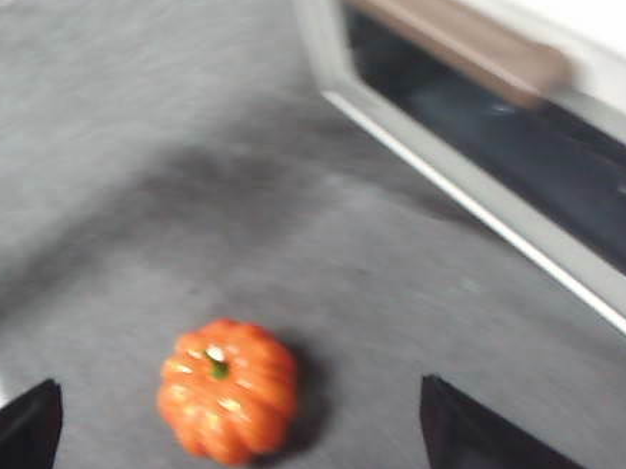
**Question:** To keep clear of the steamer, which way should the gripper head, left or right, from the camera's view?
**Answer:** left

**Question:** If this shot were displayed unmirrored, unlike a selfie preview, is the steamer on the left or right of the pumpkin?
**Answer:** right

